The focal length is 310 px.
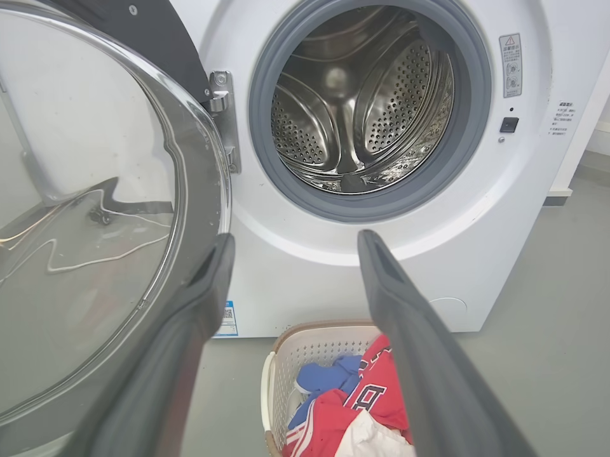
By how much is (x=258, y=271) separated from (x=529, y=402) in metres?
0.573

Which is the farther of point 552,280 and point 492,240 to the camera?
point 552,280

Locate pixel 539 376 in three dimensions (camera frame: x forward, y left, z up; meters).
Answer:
(0.619, -0.479, -0.304)

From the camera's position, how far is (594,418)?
0.546 metres

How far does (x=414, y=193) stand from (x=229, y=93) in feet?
1.045

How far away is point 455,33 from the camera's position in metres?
0.372

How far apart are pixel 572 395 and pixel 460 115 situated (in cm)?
59.1

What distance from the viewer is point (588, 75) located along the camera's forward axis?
1.252ft

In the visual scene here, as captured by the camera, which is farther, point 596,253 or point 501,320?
point 596,253

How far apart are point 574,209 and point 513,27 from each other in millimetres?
1143

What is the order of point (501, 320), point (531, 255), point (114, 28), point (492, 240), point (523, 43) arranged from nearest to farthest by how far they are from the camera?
point (114, 28), point (523, 43), point (492, 240), point (501, 320), point (531, 255)

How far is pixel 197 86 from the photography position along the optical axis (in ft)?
1.141

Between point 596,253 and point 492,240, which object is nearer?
point 492,240

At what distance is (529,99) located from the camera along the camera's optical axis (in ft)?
1.367

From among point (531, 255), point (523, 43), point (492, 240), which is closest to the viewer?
point (523, 43)

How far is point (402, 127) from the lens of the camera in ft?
2.614

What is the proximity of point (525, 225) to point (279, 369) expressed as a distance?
0.479 metres

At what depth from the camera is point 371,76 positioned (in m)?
0.744

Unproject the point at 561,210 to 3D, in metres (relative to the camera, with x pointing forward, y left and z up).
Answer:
(1.162, -0.993, 0.070)

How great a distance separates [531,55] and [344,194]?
1.051 feet

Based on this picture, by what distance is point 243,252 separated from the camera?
534 millimetres

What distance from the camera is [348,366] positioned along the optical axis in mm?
546

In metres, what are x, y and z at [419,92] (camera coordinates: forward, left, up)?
(0.744, -0.280, 0.335)
